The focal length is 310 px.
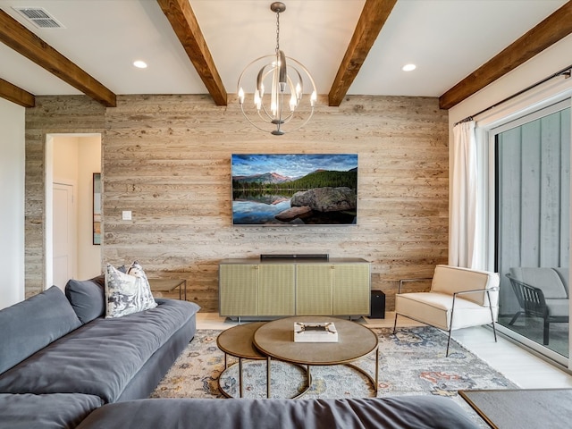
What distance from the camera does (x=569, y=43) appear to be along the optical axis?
241cm

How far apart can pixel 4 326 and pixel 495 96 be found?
4395 mm

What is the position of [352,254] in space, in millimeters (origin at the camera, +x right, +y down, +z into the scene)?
(857, 512, 3998)

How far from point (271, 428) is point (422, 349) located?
229 cm

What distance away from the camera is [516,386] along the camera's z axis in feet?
7.33

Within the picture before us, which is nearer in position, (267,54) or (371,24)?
(371,24)

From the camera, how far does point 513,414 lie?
109 centimetres

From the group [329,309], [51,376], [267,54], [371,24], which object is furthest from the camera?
[329,309]

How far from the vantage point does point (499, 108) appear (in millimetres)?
3115

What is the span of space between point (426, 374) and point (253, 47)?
312 cm

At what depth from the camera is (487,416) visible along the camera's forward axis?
1077mm

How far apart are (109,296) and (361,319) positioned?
2672 mm

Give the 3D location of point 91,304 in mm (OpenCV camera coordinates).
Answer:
(-1492, 689, 2383)

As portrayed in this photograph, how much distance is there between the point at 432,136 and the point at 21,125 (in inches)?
207

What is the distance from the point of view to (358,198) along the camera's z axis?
399 cm

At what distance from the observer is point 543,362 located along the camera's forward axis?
2615mm

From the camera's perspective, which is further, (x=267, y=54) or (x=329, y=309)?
(x=329, y=309)

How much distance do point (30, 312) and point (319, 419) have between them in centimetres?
189

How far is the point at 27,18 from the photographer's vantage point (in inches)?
94.3

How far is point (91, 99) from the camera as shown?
13.1 feet

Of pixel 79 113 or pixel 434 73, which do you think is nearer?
pixel 434 73

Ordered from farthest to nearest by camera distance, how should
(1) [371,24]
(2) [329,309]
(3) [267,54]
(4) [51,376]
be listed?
(2) [329,309] > (3) [267,54] > (1) [371,24] > (4) [51,376]

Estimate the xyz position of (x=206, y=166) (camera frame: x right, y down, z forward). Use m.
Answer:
(-1.01, -0.61, 3.96)
